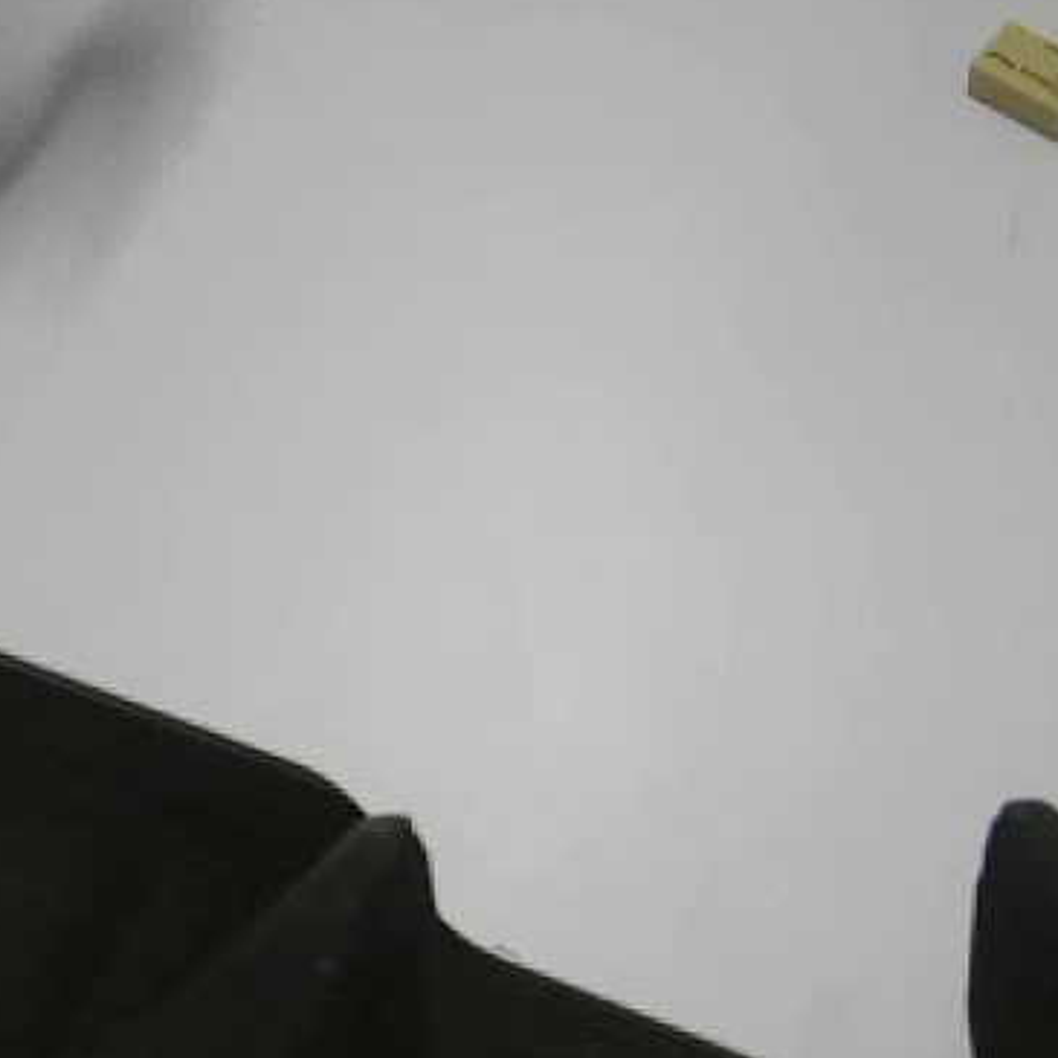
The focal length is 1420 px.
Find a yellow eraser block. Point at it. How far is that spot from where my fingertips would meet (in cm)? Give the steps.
Where the fingertips would meet: pixel (711, 920), depth ≈ 12.1 cm
Yellow eraser block: pixel (1024, 73), depth ≈ 39.7 cm
Forward = object depth - fingertip depth = 39.7 - 12.1 = 27.6 cm
Right of the fingertips ≈ 8.4 cm
Down from the fingertips ≈ -17.8 cm
Straight-line distance = sqrt(forward^2 + right^2 + down^2) = sqrt(27.6^2 + 8.4^2 + (-17.8)^2) = 33.9 cm
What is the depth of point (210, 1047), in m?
0.08
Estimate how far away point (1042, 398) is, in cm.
36.6
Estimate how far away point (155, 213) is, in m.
0.40
